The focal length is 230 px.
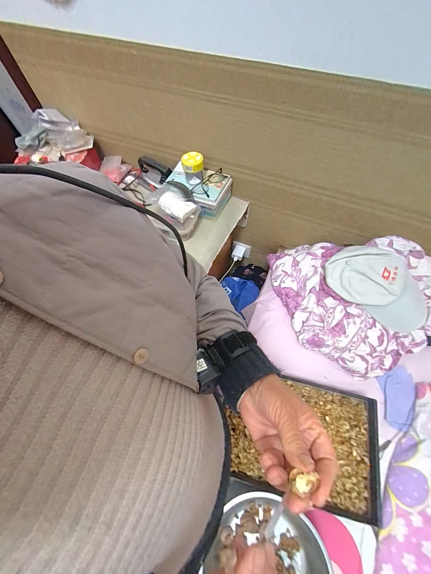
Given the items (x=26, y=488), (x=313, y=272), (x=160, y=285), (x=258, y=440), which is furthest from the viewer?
(x=313, y=272)

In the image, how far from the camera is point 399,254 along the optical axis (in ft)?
2.098

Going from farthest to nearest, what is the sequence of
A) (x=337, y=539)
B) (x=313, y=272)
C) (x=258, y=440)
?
(x=313, y=272) > (x=337, y=539) > (x=258, y=440)

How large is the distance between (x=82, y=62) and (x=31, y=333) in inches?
34.38

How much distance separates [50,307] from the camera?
0.146 meters

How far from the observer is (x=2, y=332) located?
0.137m

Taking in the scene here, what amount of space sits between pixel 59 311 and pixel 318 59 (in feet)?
2.247

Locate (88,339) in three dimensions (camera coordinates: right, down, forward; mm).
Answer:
(-87, 36, 159)

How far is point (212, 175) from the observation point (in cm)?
73.6

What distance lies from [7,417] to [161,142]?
0.837 m

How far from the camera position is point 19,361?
0.459 ft

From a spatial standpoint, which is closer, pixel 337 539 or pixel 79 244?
pixel 79 244

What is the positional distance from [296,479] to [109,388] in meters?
0.174

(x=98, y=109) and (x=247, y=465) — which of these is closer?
(x=247, y=465)

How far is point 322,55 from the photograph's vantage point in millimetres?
480

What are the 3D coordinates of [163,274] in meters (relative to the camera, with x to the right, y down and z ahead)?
(-0.048, -0.012, 0.218)

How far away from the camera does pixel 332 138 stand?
54.4 centimetres

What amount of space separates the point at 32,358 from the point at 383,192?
77.3 cm

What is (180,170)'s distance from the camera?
73.6 centimetres

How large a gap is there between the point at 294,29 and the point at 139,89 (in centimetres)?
43.5

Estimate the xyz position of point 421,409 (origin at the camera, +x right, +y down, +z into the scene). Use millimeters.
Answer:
(528, 315, 597)

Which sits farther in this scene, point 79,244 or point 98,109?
point 98,109

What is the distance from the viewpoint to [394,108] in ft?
1.509
